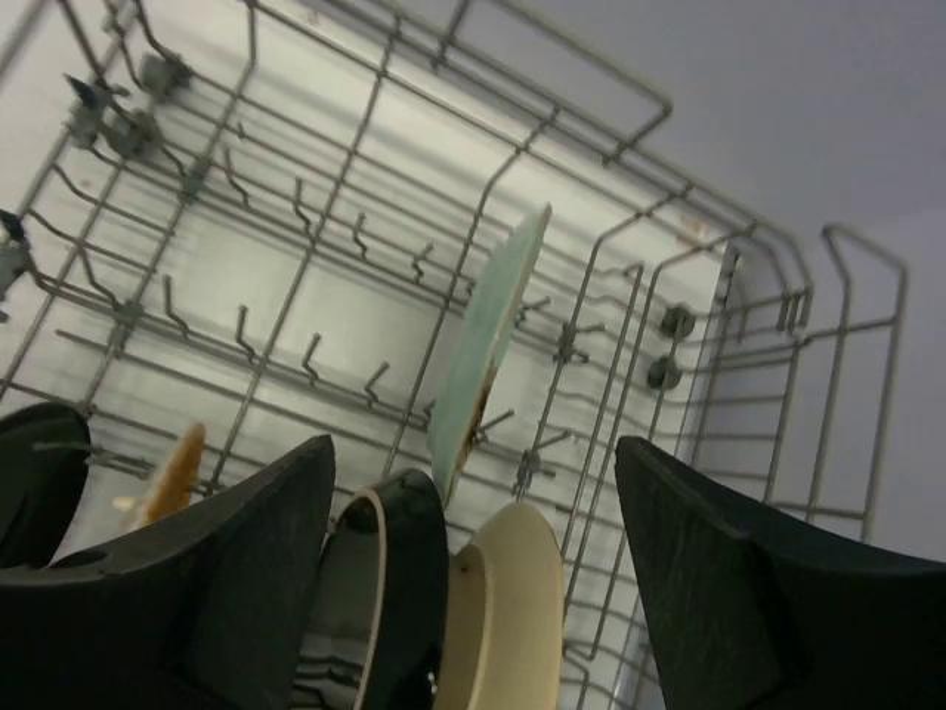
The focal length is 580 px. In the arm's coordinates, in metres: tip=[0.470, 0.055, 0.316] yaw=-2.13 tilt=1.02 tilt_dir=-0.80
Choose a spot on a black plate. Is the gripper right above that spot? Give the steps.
Black plate: pixel (373, 644)
Spot straight below the gripper: (327, 445)
Gap right in the picture ≈ -0.002 m
Gap up in the picture ≈ -0.082 m
Picture right, in the arm's axes = (cos(yaw), sin(yaw)) = (cos(-2.13), sin(-2.13)) = (-0.531, -0.848)
Picture up, in the arm's axes = (-sin(yaw), cos(yaw)) = (0.848, -0.531)
Move = gap right × picture right + gap up × picture up = -0.002 × (-0.531, -0.848) + (-0.082) × (0.848, -0.531) = (-0.068, 0.045) m
Goal = tip + move = (0.470, 0.055) + (-0.068, 0.045) = (0.402, 0.100) m
Length of the move = √((-0.068)² + 0.045²) = 0.082 m
Lined up (within 0.02 m)? 0.082 ≥ 0.02, so no
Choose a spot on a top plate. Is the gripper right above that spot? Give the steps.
Top plate: pixel (500, 287)
Spot straight below the gripper: (327, 445)
Gap right in the picture ≈ 0.062 m
Gap up in the picture ≈ 0.080 m
Picture right, in the arm's axes = (cos(yaw), sin(yaw)) = (cos(-2.13), sin(-2.13)) = (-0.531, -0.848)
Picture up, in the arm's axes = (-sin(yaw), cos(yaw)) = (0.848, -0.531)
Move = gap right × picture right + gap up × picture up = 0.062 × (-0.531, -0.848) + 0.080 × (0.848, -0.531) = (0.035, -0.095) m
Goal = tip + move = (0.470, 0.055) + (0.035, -0.095) = (0.505, -0.040) m
Length of the move = √(0.035² + (-0.095)²) = 0.101 m
Lined up (within 0.02 m)? 0.101 ≥ 0.02, so no
